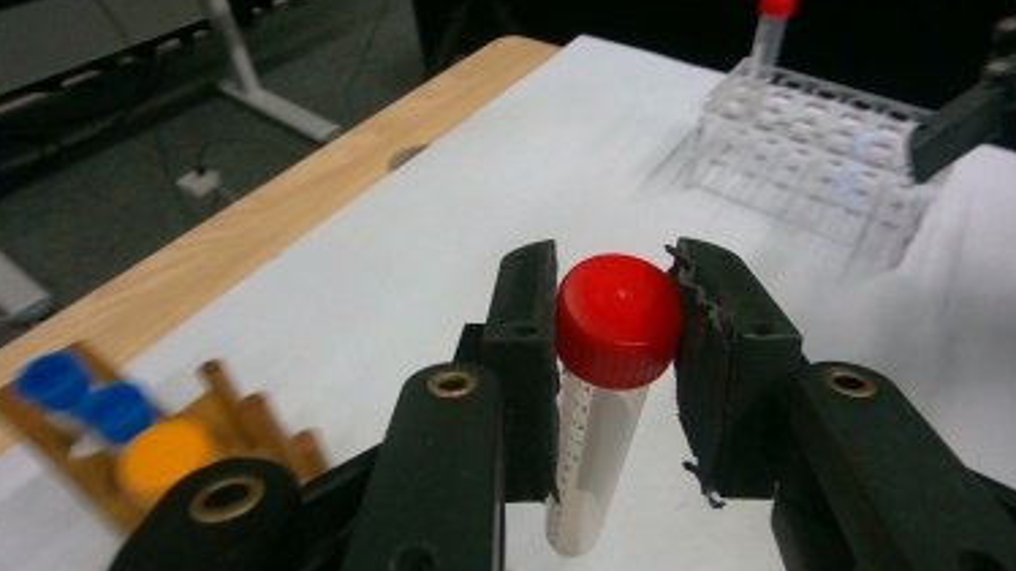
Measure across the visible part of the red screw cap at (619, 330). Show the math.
Real size ≈ 2.0 cm
Edges: (619, 256), (619, 387)
Apparent size = 387 − 256 = 131 px
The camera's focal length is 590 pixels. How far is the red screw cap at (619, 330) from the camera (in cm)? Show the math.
Depth = focal length × real size ÷ apparent size = 590 × 2.0 ÷ 131 = 9.0 cm
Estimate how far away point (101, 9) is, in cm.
135.2
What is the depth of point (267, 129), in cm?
161.4
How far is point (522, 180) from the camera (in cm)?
45.0
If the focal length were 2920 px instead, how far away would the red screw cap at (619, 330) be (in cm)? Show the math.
Depth = focal length × real size ÷ apparent size = 2920 × 2.0 ÷ 131 = 44.6 cm
